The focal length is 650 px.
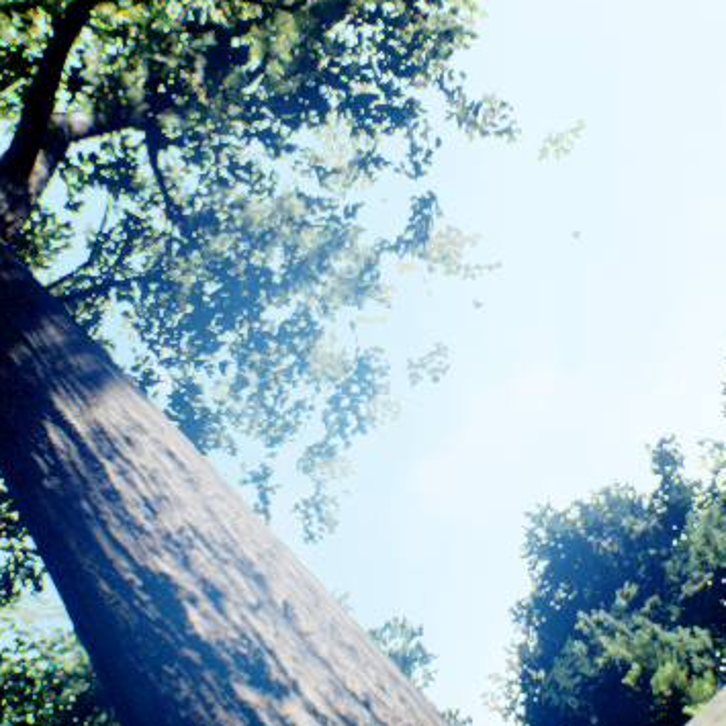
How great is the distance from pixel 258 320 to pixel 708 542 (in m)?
46.0

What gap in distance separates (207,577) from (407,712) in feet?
1.75

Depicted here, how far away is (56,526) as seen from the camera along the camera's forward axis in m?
1.84

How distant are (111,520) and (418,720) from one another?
929 mm

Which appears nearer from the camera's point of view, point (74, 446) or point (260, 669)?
point (260, 669)

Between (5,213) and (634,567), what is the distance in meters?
59.6

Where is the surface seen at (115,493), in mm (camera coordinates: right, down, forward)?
(-619, 344, 1775)

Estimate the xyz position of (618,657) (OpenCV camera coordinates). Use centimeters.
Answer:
(1631, 1883, 3883)

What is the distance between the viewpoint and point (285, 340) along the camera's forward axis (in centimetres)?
864

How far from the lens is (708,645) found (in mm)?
40764

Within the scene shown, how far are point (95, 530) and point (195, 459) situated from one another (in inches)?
14.4

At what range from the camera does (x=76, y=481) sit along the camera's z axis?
1.87 m

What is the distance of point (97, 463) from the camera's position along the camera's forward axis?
1889 mm

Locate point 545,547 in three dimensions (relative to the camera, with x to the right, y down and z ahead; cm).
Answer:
(1613, 1630, 5500)

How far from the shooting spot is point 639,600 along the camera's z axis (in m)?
47.3

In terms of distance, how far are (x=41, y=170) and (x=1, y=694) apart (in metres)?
39.1

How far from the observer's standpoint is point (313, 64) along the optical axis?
210 inches

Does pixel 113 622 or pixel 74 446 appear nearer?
pixel 113 622

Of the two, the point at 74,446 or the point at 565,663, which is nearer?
the point at 74,446

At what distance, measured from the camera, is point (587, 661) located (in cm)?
4353

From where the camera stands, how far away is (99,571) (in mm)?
1620

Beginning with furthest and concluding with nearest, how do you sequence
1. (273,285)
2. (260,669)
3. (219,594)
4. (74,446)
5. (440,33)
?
(440,33)
(273,285)
(74,446)
(219,594)
(260,669)

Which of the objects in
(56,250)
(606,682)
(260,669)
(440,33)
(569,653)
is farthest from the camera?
(569,653)
